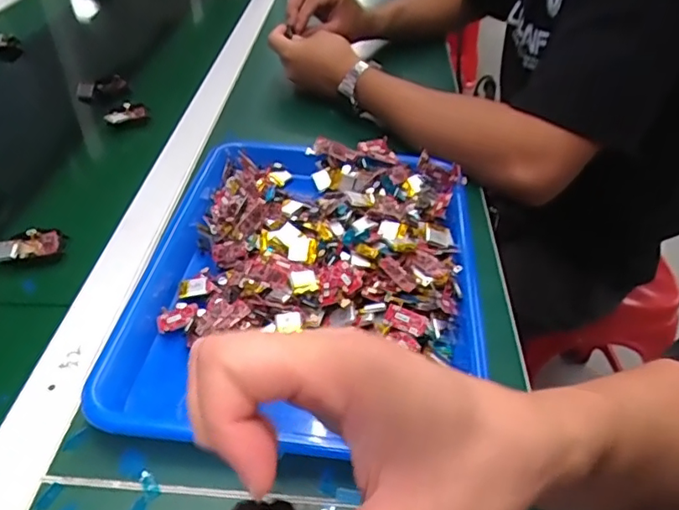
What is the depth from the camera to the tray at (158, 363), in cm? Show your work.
Edge pixels: (89, 376), (487, 376)
Real size across the view ≈ 32.9 cm
Apparent size = 487 − 89 = 398 px
Focal length ≈ 560 px
Depth = focal length × real size / apparent size = 560 × 32.9 / 398 = 46.3 cm
